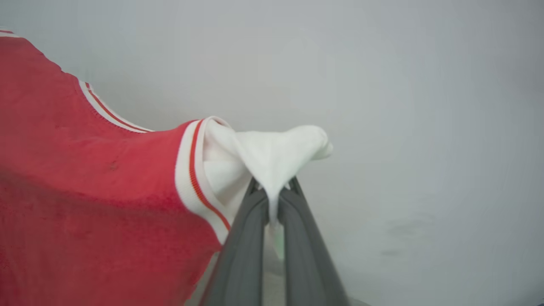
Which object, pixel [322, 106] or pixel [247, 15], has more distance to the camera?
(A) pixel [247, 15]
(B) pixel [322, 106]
(B)
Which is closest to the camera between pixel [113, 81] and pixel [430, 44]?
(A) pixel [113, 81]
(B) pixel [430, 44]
(B)
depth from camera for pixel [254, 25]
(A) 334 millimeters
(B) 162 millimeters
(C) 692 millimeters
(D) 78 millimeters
(A)
